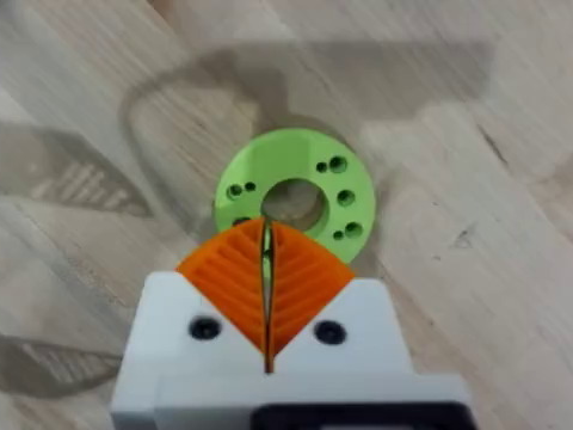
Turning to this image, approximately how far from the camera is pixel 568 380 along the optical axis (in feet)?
0.994

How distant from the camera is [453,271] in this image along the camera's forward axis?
27.4cm

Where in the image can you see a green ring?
(294, 196)

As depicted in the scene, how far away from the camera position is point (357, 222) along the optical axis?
24.6cm

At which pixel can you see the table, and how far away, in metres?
(488,298), 0.281 metres

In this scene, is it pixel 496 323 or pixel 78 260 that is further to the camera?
pixel 496 323

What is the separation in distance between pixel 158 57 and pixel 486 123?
182 millimetres

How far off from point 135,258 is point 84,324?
58 mm

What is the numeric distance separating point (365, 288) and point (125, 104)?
0.163 meters

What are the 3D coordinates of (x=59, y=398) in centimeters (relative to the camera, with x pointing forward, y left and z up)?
(28.7, 15.4, -12.5)

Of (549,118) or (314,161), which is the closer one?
(314,161)

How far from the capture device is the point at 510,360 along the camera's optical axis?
296mm

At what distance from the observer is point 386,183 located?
10.03 inches

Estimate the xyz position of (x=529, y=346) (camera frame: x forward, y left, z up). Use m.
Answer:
(0.294, -0.155, -0.085)

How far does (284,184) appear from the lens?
9.84 inches

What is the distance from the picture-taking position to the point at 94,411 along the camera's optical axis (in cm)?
29.1

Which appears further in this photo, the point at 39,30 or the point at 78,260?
the point at 78,260

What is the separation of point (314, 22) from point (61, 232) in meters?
0.187

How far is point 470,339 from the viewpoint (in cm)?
29.0
